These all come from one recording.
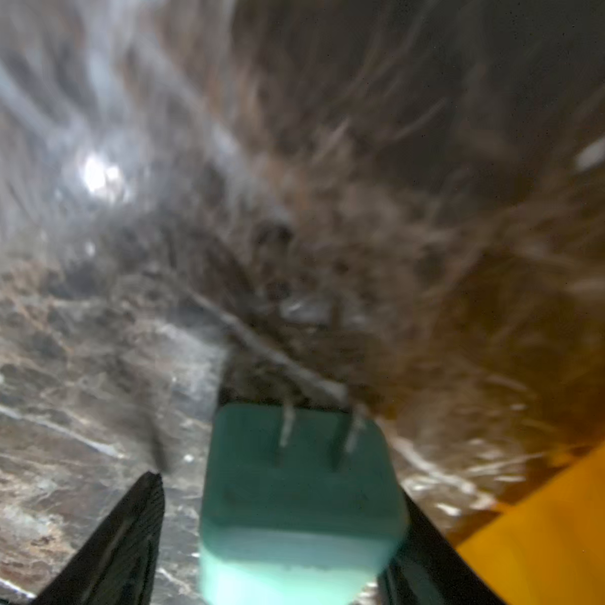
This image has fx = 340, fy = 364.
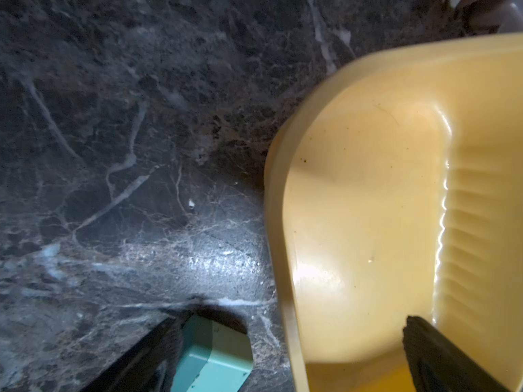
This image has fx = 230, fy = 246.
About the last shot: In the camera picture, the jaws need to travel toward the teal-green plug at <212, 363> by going down.
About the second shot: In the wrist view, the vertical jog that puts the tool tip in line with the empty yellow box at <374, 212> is 0.2 inches up.
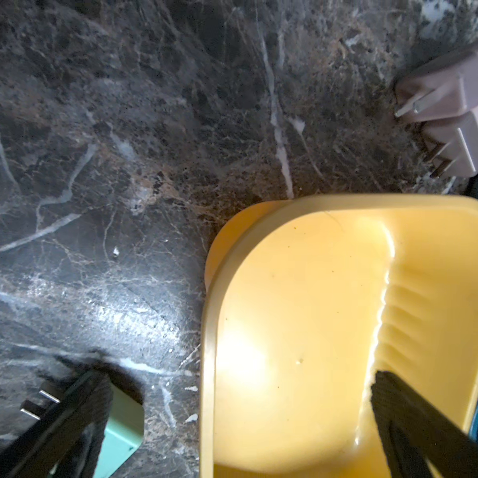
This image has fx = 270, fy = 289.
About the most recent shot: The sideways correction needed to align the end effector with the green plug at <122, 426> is 2.5 inches left.
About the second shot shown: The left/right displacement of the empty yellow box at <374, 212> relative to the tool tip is 2.4 inches right.
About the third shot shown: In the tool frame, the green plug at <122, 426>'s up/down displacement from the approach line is 2.6 inches down.
